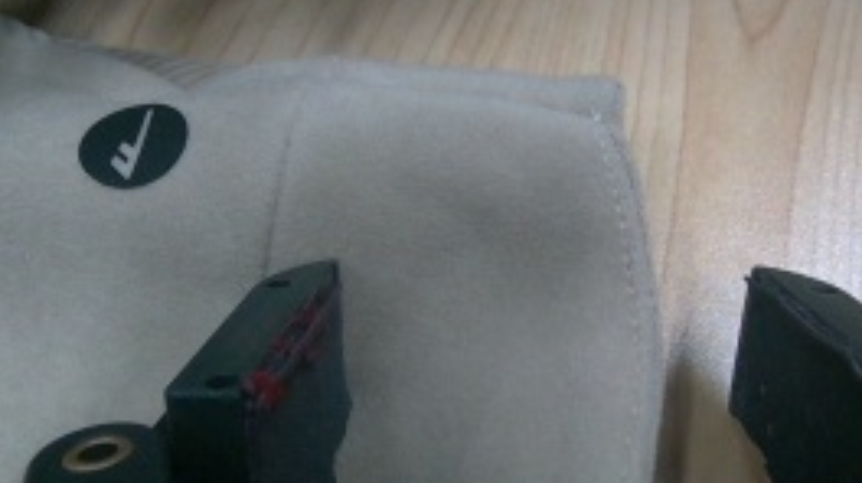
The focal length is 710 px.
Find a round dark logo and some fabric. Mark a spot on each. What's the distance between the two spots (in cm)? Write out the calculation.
Round dark logo: at (151, 151), depth ~ 10.3 cm
Fabric: at (8, 288), depth ~ 9.9 cm
Difference across the image ~ 2.7 cm
Depth difference = 10.3 - 9.9 = 0.4 cm
Total distance = sqrt(difference across the image**2 + depth difference**2) = sqrt(2.7**2 + 0.4**2) = 2.7 cm
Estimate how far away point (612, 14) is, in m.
0.146
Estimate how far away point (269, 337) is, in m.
0.069
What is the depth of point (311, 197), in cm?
9.6
